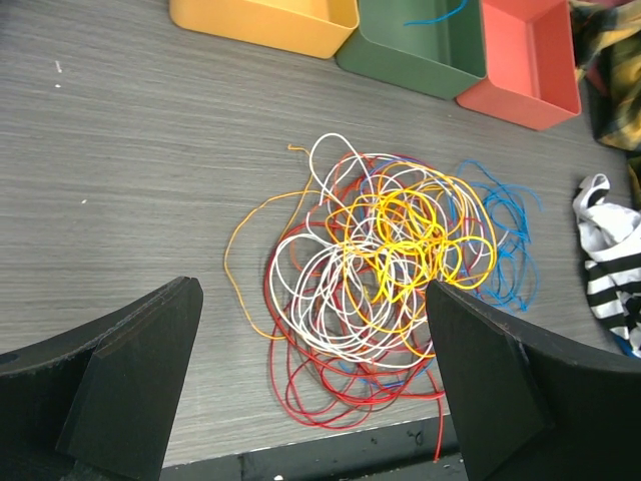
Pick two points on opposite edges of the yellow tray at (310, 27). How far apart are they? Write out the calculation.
Real size ≈ 16.8 cm
Edges: (185, 29), (355, 29)
Size in the image = 355 - 185 = 170 px
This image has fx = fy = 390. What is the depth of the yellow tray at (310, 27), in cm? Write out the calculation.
Distance from the camera = focal length × real size / size in the image = 390 × 16.8 / 170 = 38.5 cm
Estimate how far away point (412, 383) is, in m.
0.424
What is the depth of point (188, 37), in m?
0.384
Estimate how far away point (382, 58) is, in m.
0.431
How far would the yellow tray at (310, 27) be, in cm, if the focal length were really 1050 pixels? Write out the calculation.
Distance from the camera = focal length × real size / size in the image = 1050 × 16.8 / 170 = 103.8 cm
